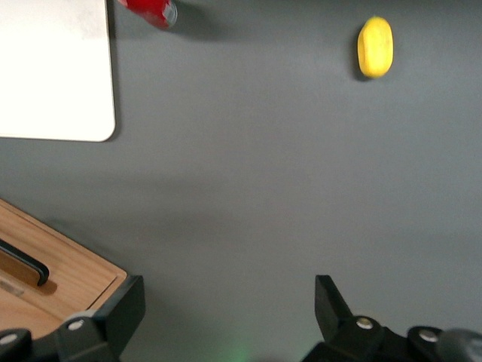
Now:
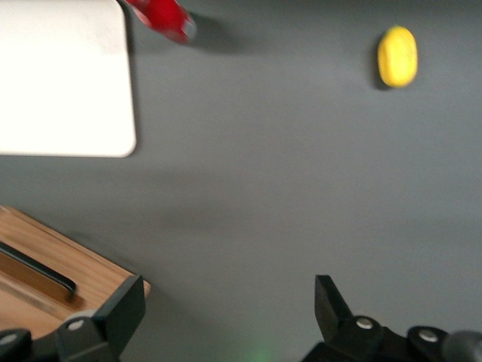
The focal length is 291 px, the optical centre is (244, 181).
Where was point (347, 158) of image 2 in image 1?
[327, 148]
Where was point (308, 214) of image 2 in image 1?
[287, 204]
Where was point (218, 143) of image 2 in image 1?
[198, 130]
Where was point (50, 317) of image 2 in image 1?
[19, 301]
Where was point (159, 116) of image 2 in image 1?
[139, 101]
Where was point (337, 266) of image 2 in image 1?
[316, 258]
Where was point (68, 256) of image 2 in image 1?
[44, 242]
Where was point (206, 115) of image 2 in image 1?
[187, 102]
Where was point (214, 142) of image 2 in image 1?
[194, 129]
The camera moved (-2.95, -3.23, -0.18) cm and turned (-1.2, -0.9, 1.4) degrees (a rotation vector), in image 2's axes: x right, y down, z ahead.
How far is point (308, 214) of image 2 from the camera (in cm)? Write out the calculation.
In image 1: (287, 204)
Lens distortion: small
With the camera's turn undone = (287, 204) rotated by (1.2, 0.9, -1.4) degrees = (292, 197)
Parallax in y = 197 - 214 = -17 px
Pixels from centre = 197 - 181 = 16 px
Depth = (focal length · move down - pixels from centre · move ahead) / parallax = (291 · (-3.23) - 16 · (-0.18)) / (-17) = (-939.93 - (-2.88)) / (-17) = -937.05 / (-17) = 55.1 cm
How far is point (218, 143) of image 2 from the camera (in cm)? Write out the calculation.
In image 1: (198, 130)
Lens distortion: small
With the camera's turn undone = (198, 130) rotated by (1.2, 0.9, -1.4) degrees = (201, 125)
Parallax in y = 125 - 143 = -18 px
Pixels from centre = 125 - 181 = -56 px
Depth = (focal length · move down - pixels from centre · move ahead) / parallax = (291 · (-3.23) - (-56) · (-0.18)) / (-18) = (-939.93 - 10.08) / (-18) = -950.01 / (-18) = 52.8 cm
